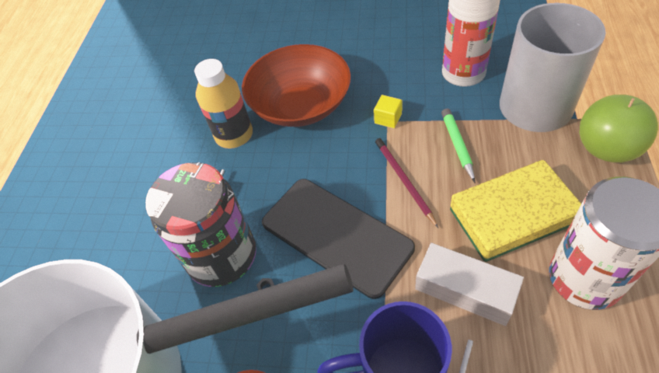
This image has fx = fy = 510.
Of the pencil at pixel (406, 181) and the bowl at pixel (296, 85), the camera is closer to the pencil.
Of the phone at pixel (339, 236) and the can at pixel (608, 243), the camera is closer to the can.
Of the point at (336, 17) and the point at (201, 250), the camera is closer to the point at (201, 250).
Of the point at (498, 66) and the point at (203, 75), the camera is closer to the point at (203, 75).
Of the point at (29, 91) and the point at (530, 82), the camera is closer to the point at (530, 82).
